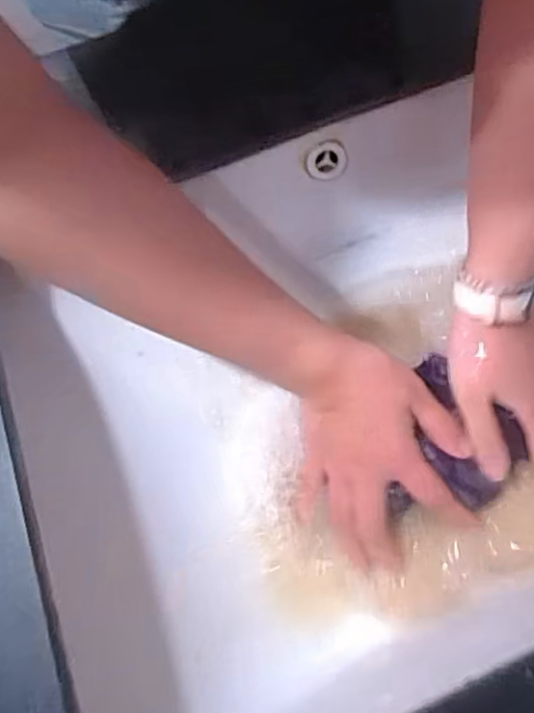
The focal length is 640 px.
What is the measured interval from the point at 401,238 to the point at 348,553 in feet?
0.725

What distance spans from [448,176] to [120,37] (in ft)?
0.957

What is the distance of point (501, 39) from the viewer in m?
0.299

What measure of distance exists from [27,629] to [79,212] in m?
0.195

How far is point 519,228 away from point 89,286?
238 mm

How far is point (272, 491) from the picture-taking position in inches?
18.07

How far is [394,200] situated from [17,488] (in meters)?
0.292

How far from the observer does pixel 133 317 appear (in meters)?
0.372

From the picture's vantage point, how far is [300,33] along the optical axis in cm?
51.0

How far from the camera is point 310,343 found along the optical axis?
1.285ft

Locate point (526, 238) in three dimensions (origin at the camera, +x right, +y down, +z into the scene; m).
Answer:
(0.153, -0.070, 0.347)

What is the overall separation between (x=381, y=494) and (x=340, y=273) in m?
0.154

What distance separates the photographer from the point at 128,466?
44.9 centimetres

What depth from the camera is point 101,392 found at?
1.476 feet

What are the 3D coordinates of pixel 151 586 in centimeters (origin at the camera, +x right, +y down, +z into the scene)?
(-6.3, 13.1, 43.0)

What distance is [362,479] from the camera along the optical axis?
425mm

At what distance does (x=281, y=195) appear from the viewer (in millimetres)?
440

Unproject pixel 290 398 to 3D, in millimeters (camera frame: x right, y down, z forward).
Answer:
(22, 24, 469)
